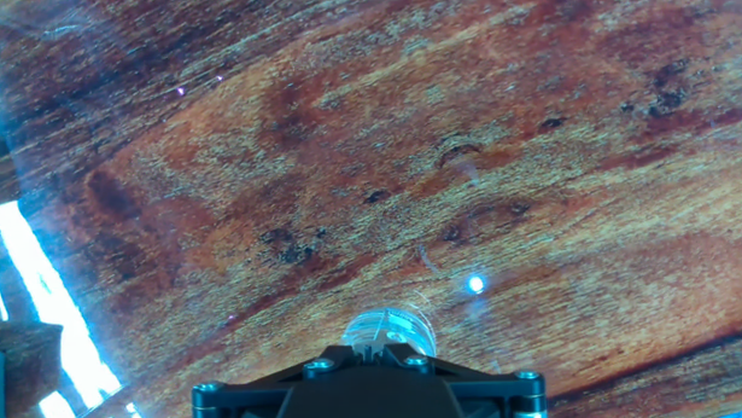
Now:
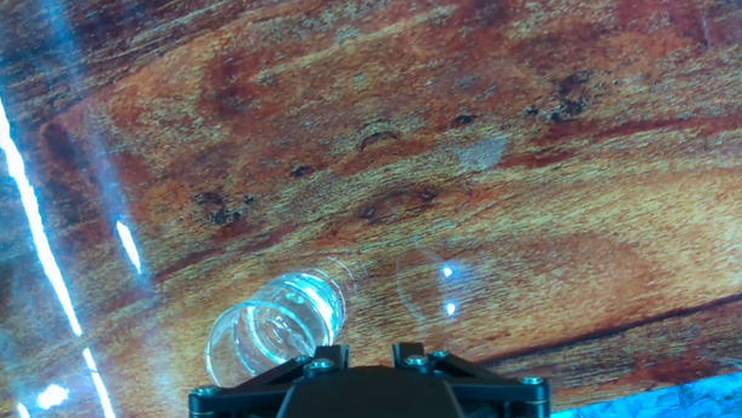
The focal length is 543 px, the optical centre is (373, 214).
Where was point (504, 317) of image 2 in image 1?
[616, 333]
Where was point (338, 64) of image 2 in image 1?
[408, 78]
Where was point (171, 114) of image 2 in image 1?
[230, 149]
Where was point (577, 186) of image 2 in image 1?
[683, 184]
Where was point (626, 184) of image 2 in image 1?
[736, 176]
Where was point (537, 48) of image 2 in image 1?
[626, 40]
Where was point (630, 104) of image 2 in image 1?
[733, 90]
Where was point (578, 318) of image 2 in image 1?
[696, 325]
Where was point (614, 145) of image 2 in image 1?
[720, 136]
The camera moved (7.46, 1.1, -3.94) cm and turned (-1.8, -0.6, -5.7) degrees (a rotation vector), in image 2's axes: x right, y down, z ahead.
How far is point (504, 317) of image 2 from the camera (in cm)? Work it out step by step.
In image 1: (616, 333)
Lens distortion: small
Corrected for the turn = (616, 333) rotated by (1.8, 0.6, 5.7) degrees = (609, 339)
Disparity in x = 609 − 504 = 105 px
Pixels from centre = 609 − 373 = 236 px
Depth = (focal length × move right − pixels from centre × move ahead) ÷ disparity = (543 × 7.46 − 236 × (-3.94)) ÷ 105 = (4050.78 − (-929.84)) ÷ 105 = 4980.62 ÷ 105 = 47.4 cm
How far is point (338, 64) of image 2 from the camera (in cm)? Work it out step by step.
In image 1: (408, 78)
Lens distortion: small
Corrected for the turn = (408, 78) rotated by (1.8, 0.6, 5.7) degrees = (428, 64)
Disparity in x = 428 − 338 = 90 px
Pixels from centre = 428 − 373 = 55 px
Depth = (focal length × move right − pixels from centre × move ahead) ÷ disparity = (543 × 7.46 − 55 × (-3.94)) ÷ 90 = (4050.78 − (-216.7)) ÷ 90 = 4267.48 ÷ 90 = 47.4 cm
